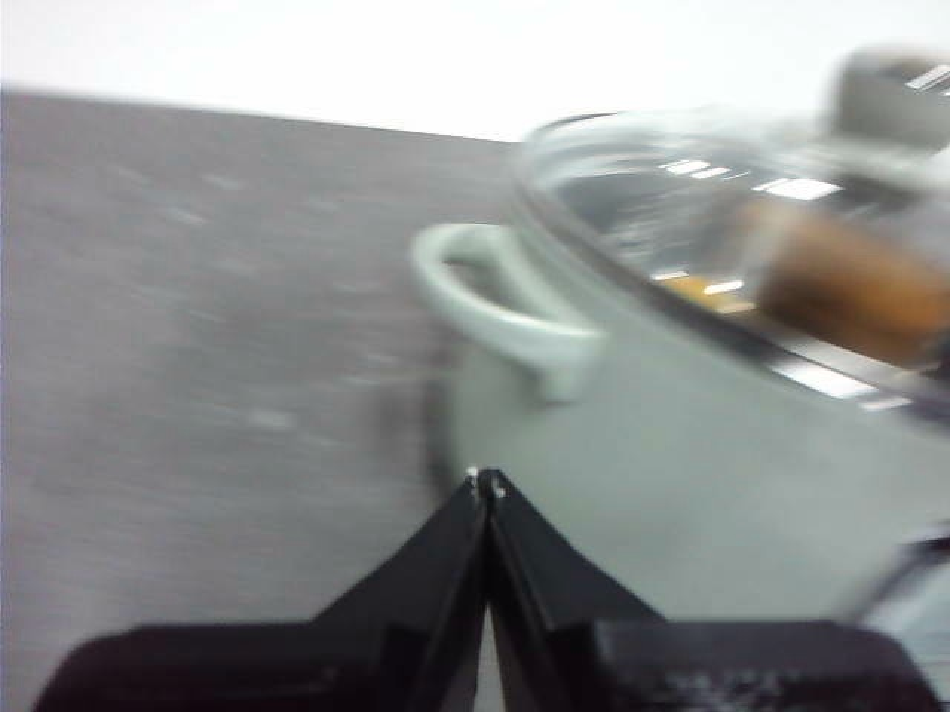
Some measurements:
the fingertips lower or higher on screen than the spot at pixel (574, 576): higher
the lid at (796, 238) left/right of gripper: right
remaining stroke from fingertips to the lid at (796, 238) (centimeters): 15.3
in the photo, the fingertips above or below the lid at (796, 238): below
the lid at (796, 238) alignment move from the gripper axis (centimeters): 12.3 to the right, then 2.2 up
